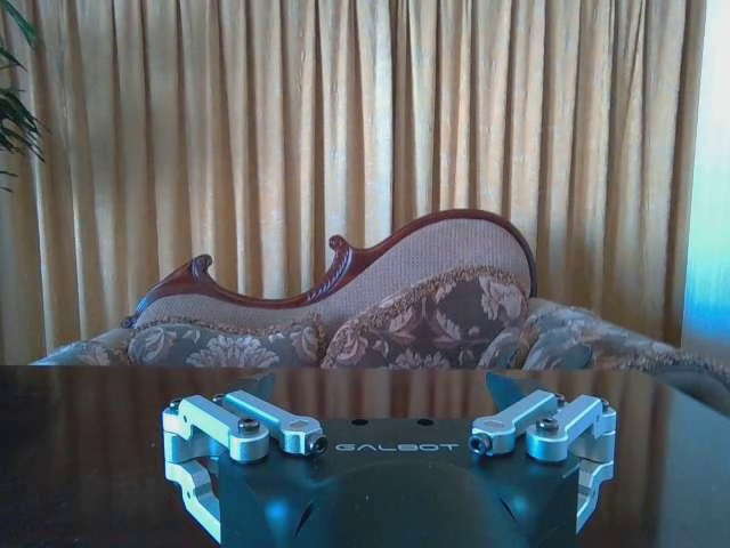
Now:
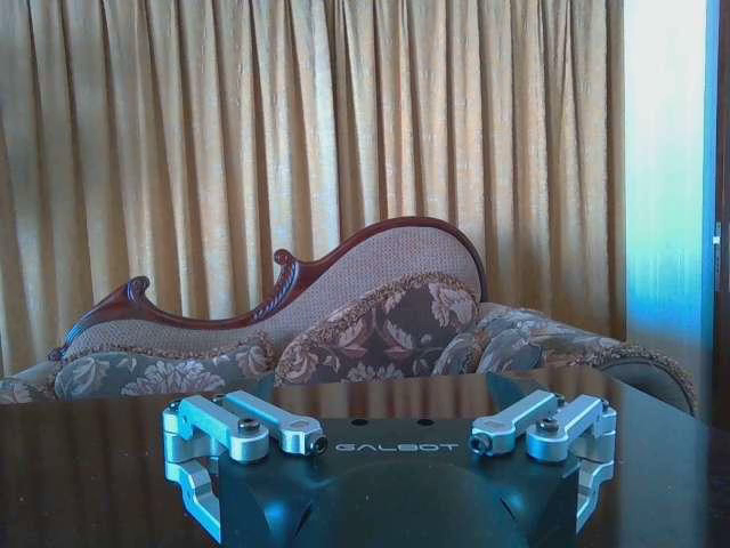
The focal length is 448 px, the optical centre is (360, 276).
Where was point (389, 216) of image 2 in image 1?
[441, 207]
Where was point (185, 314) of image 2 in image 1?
[242, 292]
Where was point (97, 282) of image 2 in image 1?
[163, 257]
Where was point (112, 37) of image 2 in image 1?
[185, 24]
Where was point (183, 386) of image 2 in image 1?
[241, 360]
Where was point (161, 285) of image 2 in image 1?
[221, 263]
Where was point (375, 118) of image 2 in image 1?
[433, 108]
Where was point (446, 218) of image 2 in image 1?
[499, 211]
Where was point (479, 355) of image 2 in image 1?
[527, 351]
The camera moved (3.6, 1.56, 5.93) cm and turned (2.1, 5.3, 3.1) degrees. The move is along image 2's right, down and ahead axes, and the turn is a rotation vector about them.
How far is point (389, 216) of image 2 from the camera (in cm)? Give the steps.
In image 1: (441, 207)
Lens distortion: small
With the camera's turn undone = (441, 207) rotated by (-2.1, -5.3, -3.1) degrees = (395, 221)
Shift in x = 395 - 389 = 6 px, too small to triangulate
Estimated depth ≈ 235.2 cm
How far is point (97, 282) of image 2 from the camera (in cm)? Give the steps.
In image 1: (163, 257)
Lens distortion: small
With the camera's turn undone = (163, 257) rotated by (-2.1, -5.3, -3.1) degrees = (111, 285)
Shift in x = 111 - 97 = 14 px
Pixels from centre = 111 - 360 = -249 px
Depth = (focal length · move right - pixels from centre · move ahead) / shift = (448 · 3.6 - (-249) · 5.93) / 14 = (1612.8 - (-1476.57)) / 14 = 3089.37 / 14 = 220.7 cm
